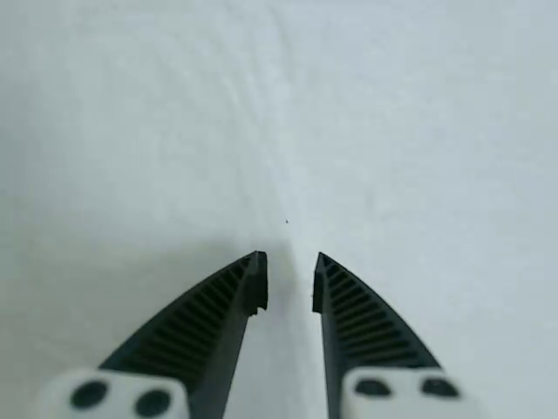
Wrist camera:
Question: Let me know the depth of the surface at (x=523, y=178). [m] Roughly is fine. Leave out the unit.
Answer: 0.15

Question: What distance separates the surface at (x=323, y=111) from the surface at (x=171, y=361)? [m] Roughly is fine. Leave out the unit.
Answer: 0.10

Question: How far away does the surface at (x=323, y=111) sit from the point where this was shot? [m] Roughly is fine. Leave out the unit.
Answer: 0.14

